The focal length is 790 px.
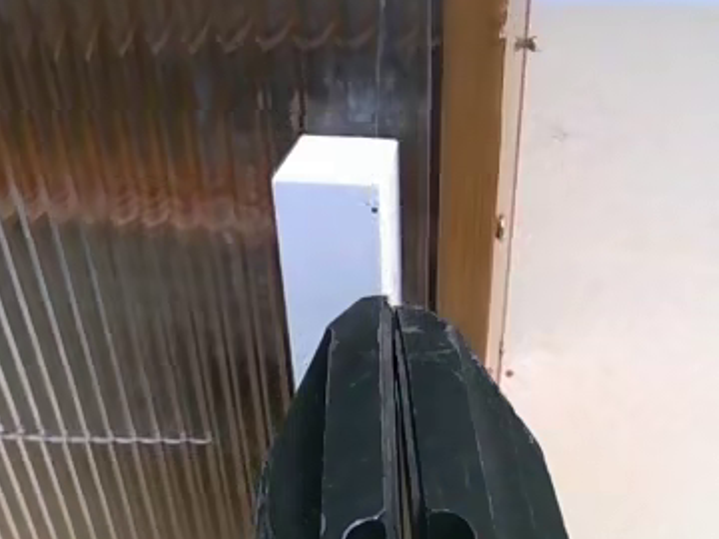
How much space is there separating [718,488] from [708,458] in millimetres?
13

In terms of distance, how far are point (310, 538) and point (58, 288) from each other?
0.124 metres

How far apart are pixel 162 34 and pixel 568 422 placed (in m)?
0.204

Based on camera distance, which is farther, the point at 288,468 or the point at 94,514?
the point at 94,514

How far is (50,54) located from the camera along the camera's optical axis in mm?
144

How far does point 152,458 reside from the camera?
0.644 feet

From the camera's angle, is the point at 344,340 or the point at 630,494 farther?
the point at 630,494

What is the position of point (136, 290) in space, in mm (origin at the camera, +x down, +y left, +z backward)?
(5, 49, -170)

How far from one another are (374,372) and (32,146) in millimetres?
102

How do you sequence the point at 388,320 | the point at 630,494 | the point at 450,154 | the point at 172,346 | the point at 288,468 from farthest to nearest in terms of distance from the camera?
the point at 630,494
the point at 172,346
the point at 450,154
the point at 388,320
the point at 288,468

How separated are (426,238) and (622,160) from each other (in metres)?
0.339

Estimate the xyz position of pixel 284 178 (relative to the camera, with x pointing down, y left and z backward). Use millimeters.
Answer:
(-13, 11, -114)

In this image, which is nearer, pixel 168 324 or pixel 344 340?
pixel 344 340

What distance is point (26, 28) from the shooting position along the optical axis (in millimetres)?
142

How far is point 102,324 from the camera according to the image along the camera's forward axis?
0.581 ft

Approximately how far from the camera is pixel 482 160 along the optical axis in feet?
0.452

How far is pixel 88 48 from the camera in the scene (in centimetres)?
14.2

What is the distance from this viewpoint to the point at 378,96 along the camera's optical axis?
0.445 feet

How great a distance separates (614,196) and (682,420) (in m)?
0.164

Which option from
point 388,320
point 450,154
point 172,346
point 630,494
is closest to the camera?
point 388,320

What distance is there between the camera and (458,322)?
0.512ft

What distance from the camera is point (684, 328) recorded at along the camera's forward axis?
13.10 inches

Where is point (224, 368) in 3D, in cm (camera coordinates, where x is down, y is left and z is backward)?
(2.2, 3.1, -17.7)
